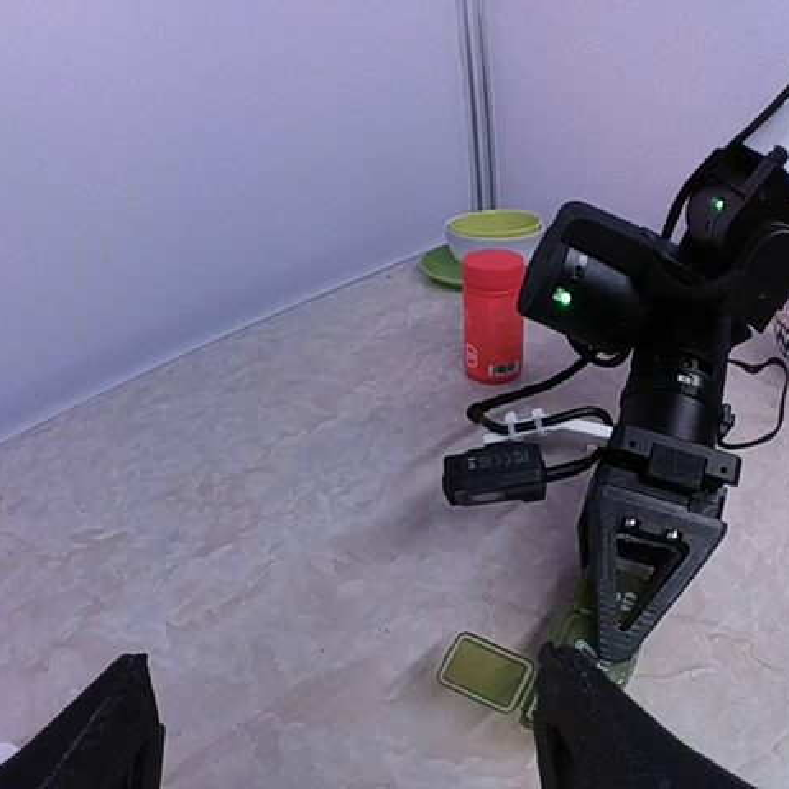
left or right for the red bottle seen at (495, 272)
right

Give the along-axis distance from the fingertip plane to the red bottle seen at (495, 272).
roughly 14.9 inches

